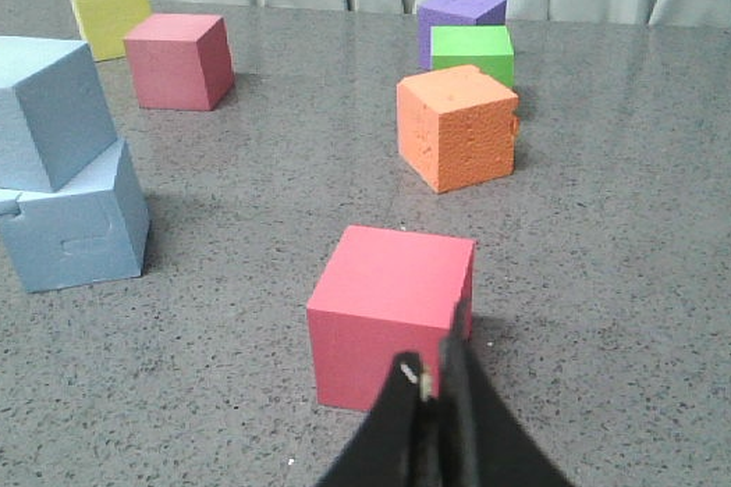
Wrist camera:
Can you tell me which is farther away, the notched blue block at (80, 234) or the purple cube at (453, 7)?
The purple cube is farther.
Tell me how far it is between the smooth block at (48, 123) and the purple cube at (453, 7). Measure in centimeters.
I get 35.9 centimeters.
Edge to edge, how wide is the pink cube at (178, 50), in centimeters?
I'd estimate 8.2 centimeters.
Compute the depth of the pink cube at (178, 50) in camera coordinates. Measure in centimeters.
54.0 centimeters or so.
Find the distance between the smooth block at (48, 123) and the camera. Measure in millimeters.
That's 347 millimeters.
